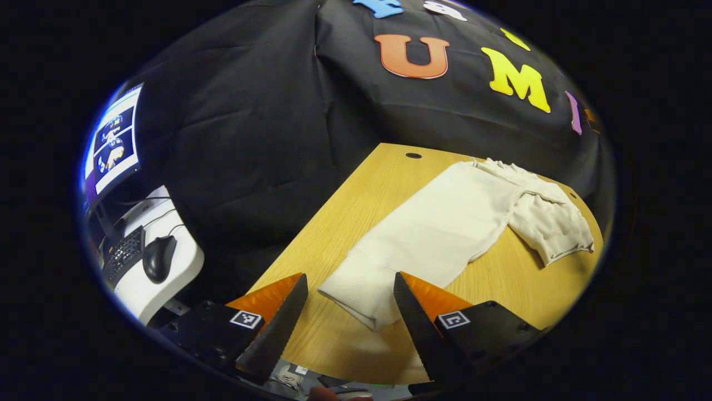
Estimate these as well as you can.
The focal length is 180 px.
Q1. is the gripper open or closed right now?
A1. it's open, with a clear gap between the two jaws.

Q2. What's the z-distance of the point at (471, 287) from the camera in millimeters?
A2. Maybe 140 mm.

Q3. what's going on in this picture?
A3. a gripper with two orange and black jaws is held over a wooden table with a cream garment on it, with a black cloth backdrop, colorful letters and a computer setup around it.

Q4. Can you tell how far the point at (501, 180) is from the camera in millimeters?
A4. Around 302 mm.

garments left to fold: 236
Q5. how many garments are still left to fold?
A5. there are 236 garments left to fold.

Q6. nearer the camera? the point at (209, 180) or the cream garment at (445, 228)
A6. It looks like the cream garment at (445, 228) is nearer.

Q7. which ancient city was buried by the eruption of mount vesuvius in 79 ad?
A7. pompeii

